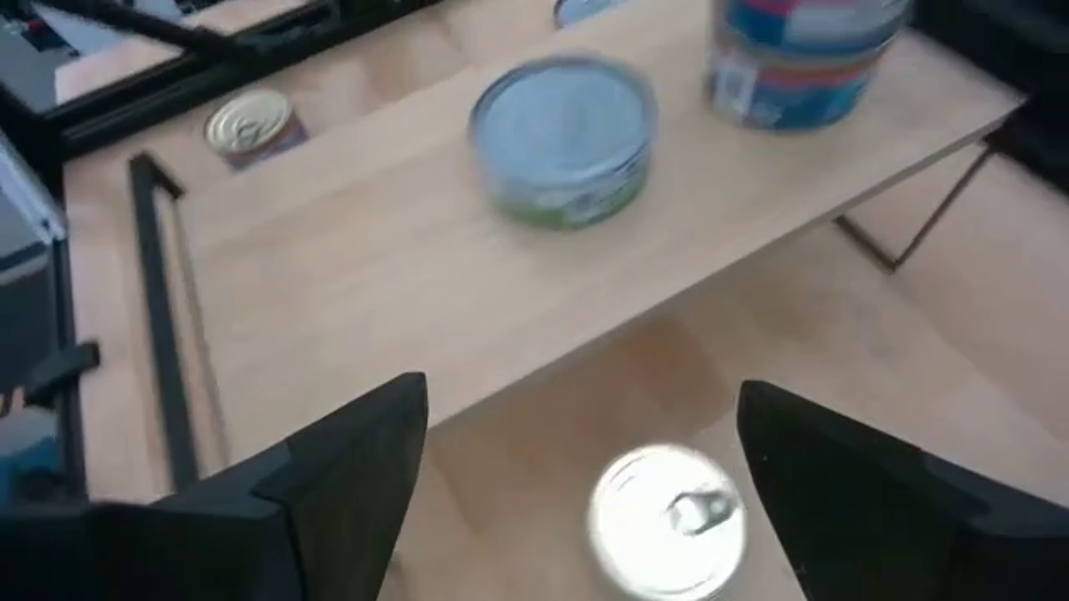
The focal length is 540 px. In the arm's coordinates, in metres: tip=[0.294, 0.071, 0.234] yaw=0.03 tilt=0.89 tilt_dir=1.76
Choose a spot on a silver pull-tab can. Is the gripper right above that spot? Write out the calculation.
Silver pull-tab can: pixel (668, 521)
Spot straight below the gripper: (632, 528)
Offset right in the picture ≈ 0.019 m
Offset up in the picture ≈ 0.002 m
Picture right, in the arm's axes = (cos(yaw), sin(yaw)) = (cos(0.03), sin(0.03)) = (1.000, 0.030)
Picture up, in the arm's axes = (-sin(yaw), cos(yaw)) = (-0.030, 1.000)
Move = offset right × picture right + offset up × picture up = 0.019 × (1.000, 0.030) + 0.002 × (-0.030, 1.000) = (0.019, 0.003) m
Goal = tip + move = (0.294, 0.071) + (0.019, 0.003) = (0.313, 0.074) m
Distance to move = √(0.019² + 0.003²) = 0.019 m
Lined up (within 0.02 m)? 0.019 < 0.02, so yes
